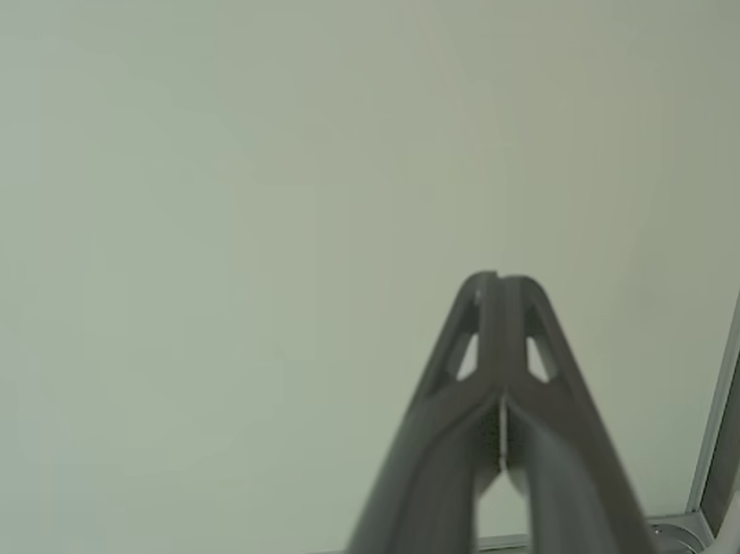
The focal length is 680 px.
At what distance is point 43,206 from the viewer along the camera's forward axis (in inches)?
25.82

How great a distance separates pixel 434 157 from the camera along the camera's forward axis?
672mm

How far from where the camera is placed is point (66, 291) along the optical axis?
700 millimetres

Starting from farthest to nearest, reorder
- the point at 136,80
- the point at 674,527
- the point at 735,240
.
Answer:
the point at 674,527 → the point at 735,240 → the point at 136,80

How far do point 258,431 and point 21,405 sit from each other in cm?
24.4

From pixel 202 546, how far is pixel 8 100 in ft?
1.829

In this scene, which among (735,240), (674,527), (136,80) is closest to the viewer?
(136,80)

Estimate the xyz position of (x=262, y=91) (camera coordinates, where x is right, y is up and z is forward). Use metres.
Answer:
(-0.091, 0.164, 0.613)

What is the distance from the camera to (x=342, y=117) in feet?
2.083

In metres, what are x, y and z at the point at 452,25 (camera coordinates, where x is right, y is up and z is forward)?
(0.078, 0.235, 0.621)

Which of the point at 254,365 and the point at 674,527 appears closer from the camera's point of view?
the point at 254,365

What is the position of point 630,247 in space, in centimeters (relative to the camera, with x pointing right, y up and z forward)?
(29.2, 3.5, 71.6)

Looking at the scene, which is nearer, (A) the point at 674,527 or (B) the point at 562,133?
(B) the point at 562,133

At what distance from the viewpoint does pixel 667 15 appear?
603mm

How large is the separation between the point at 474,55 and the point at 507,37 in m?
0.035

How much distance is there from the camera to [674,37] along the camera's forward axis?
0.611 m

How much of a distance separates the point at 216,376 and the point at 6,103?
318 mm

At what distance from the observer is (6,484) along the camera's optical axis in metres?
0.818

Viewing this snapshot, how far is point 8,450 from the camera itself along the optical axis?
31.17 inches

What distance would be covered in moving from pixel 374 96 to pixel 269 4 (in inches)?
4.67

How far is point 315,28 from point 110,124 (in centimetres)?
19.4

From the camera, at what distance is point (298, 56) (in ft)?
1.989
